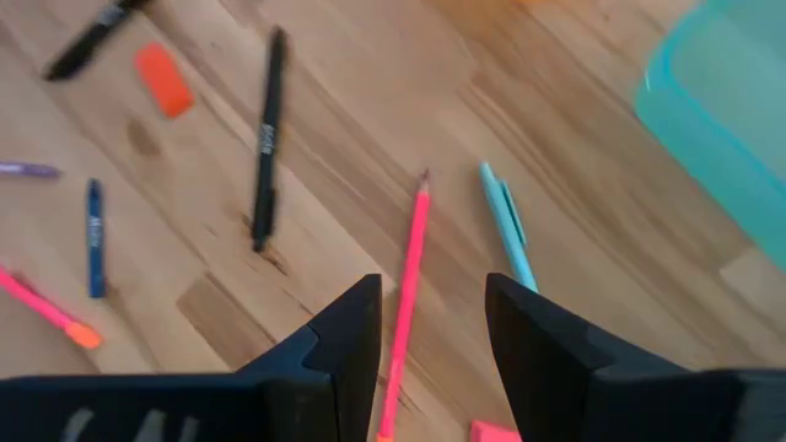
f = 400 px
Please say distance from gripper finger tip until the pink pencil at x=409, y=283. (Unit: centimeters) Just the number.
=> 13.7
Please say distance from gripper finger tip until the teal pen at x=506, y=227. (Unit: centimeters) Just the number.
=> 13.0
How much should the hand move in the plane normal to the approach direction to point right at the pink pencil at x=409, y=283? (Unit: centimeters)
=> left 0.5, down 6.5
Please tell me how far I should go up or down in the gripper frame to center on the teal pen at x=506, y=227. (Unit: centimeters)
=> down 2.7
